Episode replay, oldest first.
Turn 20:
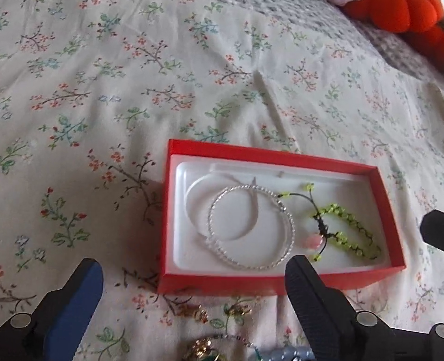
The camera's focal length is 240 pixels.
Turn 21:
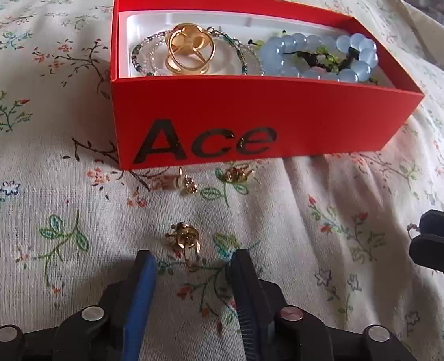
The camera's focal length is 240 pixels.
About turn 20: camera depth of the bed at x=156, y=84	12.3 in
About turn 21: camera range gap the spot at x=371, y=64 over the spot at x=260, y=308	2.4 in
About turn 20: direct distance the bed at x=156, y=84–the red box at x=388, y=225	10.9 in
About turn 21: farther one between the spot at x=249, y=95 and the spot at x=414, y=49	The spot at x=414, y=49
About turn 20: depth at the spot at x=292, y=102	13.9 in
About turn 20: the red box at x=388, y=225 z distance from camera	8.1 in
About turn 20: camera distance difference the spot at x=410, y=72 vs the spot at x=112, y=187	12.5 in
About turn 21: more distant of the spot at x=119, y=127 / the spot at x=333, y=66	The spot at x=333, y=66
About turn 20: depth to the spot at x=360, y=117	15.9 in
